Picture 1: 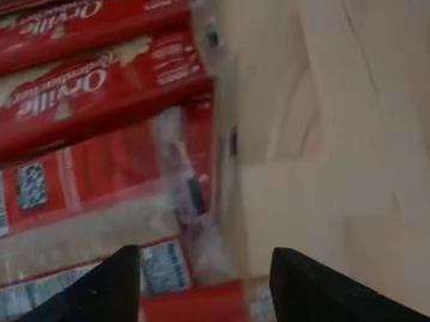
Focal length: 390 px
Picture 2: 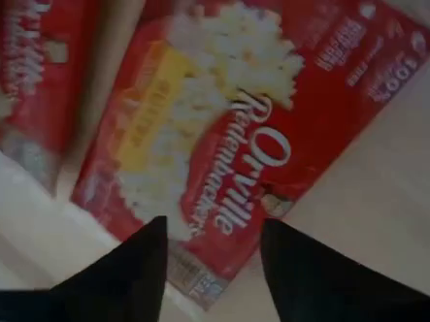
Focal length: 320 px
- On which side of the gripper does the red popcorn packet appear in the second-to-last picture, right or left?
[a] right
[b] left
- b
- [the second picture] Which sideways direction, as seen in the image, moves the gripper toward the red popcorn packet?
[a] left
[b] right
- a
